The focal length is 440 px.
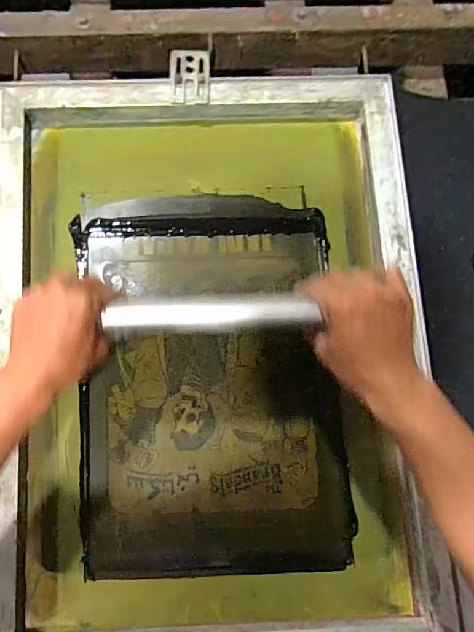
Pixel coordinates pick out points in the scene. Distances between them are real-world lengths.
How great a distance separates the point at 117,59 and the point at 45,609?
0.716 metres

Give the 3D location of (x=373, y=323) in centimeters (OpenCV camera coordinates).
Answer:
(11.0, 1.2, 39.3)

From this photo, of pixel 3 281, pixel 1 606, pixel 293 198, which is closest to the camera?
pixel 1 606

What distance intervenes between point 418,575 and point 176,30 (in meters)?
0.743

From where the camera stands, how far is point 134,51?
659mm

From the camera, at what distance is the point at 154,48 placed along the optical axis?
659 millimetres

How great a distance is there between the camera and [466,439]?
14.94 inches

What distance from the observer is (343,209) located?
0.640 metres

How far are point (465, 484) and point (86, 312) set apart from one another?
34.3 cm

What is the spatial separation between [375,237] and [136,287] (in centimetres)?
30.9

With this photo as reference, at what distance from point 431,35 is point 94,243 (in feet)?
1.786

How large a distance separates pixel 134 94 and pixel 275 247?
280 mm

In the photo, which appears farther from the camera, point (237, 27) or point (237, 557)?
point (237, 27)

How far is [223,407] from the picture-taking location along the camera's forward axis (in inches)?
20.58

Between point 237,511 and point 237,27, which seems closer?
point 237,511

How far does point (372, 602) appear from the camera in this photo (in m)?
0.469

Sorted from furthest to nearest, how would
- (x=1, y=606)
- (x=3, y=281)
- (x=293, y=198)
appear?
(x=293, y=198) → (x=3, y=281) → (x=1, y=606)

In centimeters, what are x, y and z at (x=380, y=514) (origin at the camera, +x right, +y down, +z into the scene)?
(16.6, 23.8, 50.8)

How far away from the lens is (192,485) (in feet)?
1.591

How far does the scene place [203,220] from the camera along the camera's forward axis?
609mm

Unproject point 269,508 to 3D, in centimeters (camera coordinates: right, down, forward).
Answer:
(3.7, 23.1, 49.2)

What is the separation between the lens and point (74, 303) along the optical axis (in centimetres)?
36.4

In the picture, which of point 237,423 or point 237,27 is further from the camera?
point 237,27
